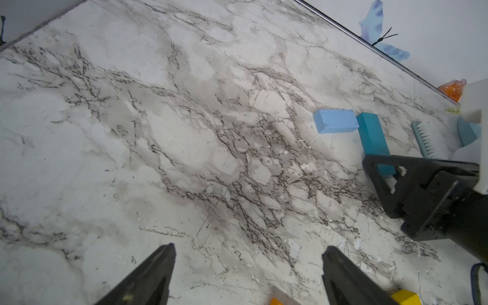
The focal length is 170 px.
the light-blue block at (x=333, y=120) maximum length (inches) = 2.5
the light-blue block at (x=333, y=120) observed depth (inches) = 9.3
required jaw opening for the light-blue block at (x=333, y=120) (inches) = 1.2
